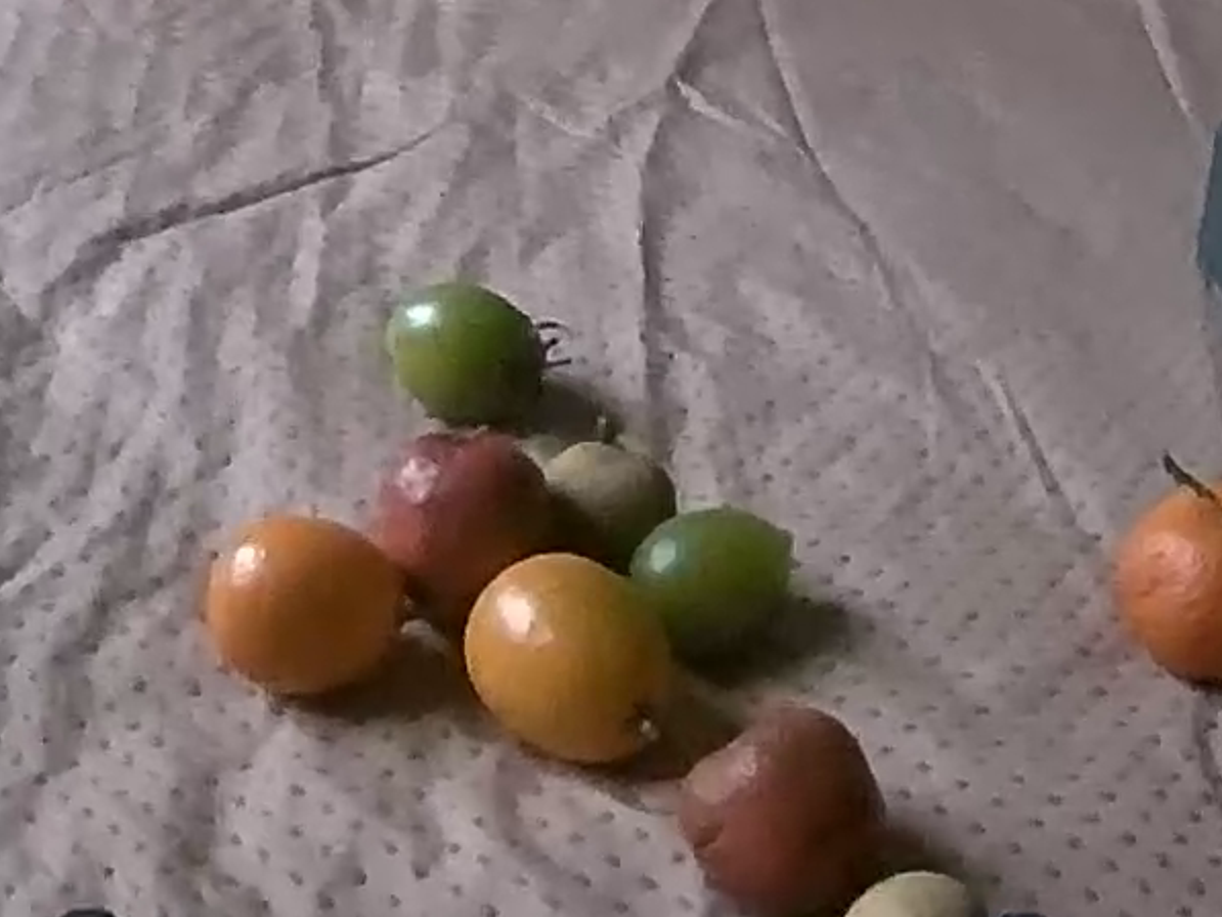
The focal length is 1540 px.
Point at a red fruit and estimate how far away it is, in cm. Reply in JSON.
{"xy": [465, 510], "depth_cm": 28.0}
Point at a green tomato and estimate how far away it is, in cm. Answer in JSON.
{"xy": [717, 565], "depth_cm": 28.1}
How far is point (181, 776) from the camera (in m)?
0.258
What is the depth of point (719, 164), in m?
0.430
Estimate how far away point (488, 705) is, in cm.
26.3
